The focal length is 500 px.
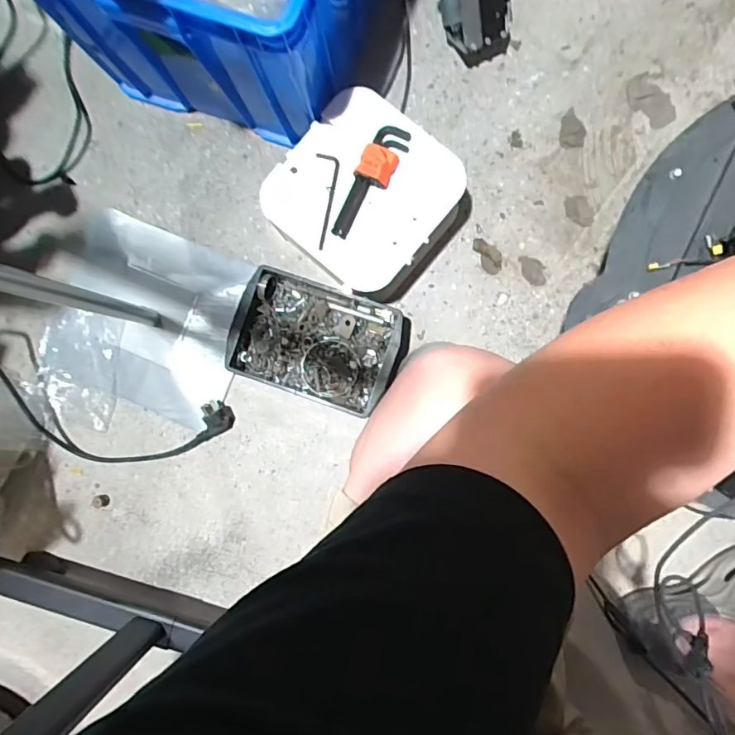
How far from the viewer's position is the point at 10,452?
81.4cm

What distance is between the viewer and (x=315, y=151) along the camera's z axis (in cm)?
72.9

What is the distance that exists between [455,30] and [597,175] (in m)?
0.32

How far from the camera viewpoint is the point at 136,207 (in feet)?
2.84

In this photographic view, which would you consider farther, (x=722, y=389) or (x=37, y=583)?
(x=37, y=583)

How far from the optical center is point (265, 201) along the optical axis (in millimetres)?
736

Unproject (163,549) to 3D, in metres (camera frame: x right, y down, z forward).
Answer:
(-0.347, 0.309, 0.843)

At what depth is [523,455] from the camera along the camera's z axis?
7.94 inches

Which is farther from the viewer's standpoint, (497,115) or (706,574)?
(497,115)

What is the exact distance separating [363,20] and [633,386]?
0.79 metres

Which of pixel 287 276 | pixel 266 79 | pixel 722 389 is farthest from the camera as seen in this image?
pixel 287 276

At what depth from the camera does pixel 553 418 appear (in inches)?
8.10

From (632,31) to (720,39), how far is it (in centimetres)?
13.6

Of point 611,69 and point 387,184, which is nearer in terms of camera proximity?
point 387,184

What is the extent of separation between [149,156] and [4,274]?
1.387 feet

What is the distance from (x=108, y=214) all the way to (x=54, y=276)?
0.14 metres

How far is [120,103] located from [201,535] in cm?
77.3

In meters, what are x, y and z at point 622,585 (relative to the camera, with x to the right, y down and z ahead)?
(0.397, 0.340, 0.773)

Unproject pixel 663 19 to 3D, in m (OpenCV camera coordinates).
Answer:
(0.474, -0.558, 0.794)

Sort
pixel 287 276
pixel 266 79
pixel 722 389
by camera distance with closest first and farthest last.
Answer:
pixel 722 389
pixel 266 79
pixel 287 276

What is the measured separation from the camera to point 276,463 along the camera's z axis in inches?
32.95

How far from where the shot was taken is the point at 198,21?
23.35 inches

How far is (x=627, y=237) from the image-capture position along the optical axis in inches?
24.76
